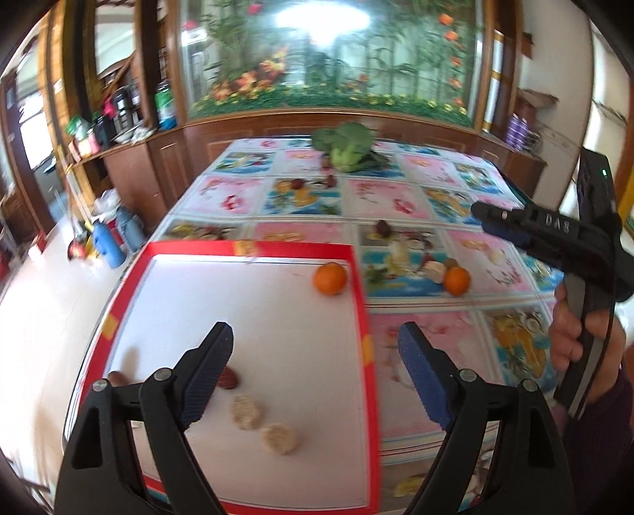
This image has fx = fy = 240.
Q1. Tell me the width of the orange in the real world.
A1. Approximately 1.4in.

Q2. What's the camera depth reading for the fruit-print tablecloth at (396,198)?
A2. Approximately 15.8in.

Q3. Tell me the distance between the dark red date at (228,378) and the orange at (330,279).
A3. Approximately 5.2in.

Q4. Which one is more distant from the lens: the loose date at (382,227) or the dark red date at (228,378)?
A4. The loose date.

